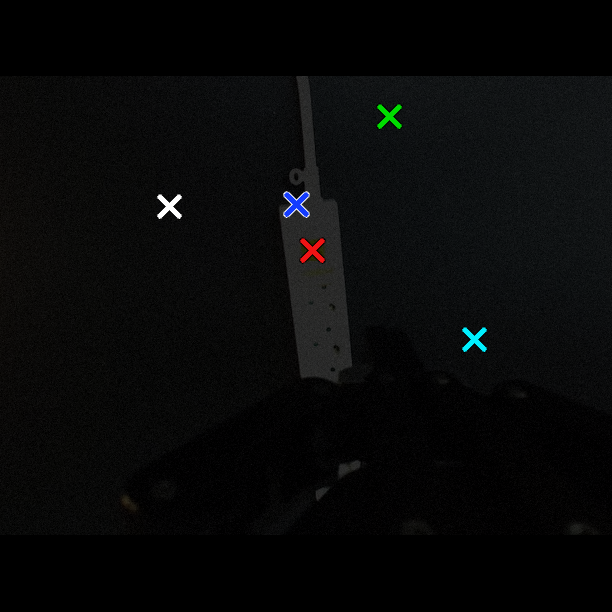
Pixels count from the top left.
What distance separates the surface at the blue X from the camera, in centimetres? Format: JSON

{"answer_cm": 43.0}

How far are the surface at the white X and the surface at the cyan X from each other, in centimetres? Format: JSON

{"answer_cm": 32.7}

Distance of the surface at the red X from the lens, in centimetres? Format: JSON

{"answer_cm": 43.7}

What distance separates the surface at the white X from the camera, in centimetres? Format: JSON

{"answer_cm": 43.0}

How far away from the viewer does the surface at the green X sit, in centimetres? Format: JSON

{"answer_cm": 41.6}

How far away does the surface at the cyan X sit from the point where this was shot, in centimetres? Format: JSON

{"answer_cm": 47.9}

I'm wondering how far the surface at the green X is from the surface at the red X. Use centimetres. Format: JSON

{"answer_cm": 13.6}

